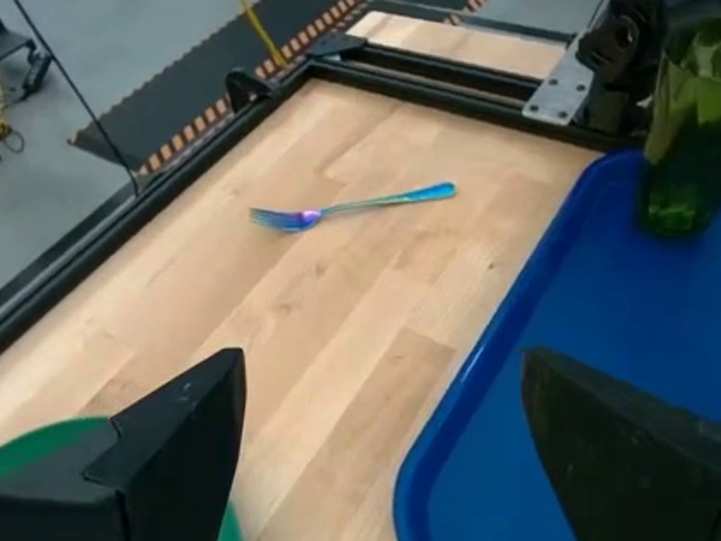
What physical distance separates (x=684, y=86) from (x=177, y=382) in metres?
0.422

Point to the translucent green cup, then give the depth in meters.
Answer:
(697, 124), 0.404 meters

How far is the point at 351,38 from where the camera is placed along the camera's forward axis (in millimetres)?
747

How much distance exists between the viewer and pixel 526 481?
37.0cm

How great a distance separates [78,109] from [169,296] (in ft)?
7.583

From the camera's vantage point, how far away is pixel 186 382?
0.284ft

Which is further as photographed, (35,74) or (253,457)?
(35,74)

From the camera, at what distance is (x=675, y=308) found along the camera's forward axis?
0.446m

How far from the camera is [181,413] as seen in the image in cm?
7.5

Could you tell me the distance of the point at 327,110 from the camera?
2.214 ft

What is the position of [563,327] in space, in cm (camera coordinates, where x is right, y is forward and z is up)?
(16.0, 44.6, -4.5)

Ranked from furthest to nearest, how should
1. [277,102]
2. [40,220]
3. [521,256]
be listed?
[40,220], [277,102], [521,256]

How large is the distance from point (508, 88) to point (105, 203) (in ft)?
5.621

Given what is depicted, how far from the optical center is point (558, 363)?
0.096 meters

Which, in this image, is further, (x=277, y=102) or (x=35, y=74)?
(x=35, y=74)

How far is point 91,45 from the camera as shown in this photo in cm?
279.2

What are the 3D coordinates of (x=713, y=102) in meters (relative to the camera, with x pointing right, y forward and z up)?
(0.237, 0.386, 0.113)

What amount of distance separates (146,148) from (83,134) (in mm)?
355
